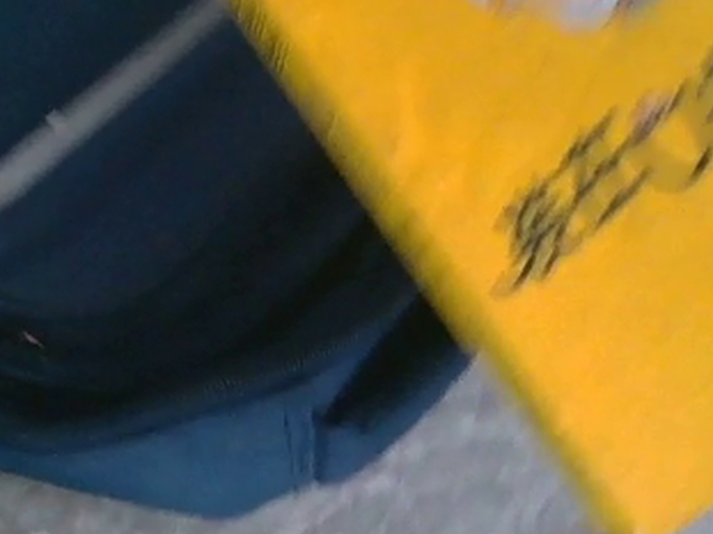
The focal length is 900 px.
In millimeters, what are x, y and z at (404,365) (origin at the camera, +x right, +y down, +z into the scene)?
(14, 29, 275)

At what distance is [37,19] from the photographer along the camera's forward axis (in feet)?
0.85

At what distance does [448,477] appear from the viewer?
342 millimetres

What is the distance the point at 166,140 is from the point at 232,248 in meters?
0.04

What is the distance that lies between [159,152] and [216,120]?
0.076 feet

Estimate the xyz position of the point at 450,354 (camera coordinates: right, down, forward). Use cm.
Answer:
(2.8, 2.7, 28.3)

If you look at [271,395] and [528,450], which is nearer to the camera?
[271,395]

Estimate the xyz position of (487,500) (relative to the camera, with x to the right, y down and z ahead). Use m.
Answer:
(0.047, 0.087, 0.345)

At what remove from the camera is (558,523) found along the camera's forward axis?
1.165ft

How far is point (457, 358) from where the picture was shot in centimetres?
28.6

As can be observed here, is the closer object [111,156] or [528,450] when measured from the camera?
[111,156]

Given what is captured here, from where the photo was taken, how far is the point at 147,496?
0.24m

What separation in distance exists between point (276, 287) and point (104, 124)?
0.234 ft

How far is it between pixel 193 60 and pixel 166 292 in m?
0.08

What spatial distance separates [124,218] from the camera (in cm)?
25.1

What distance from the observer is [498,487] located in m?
0.35

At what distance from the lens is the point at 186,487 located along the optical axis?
0.799ft

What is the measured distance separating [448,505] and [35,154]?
0.19 metres

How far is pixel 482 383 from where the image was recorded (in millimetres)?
365

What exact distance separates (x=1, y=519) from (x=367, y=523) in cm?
12.6
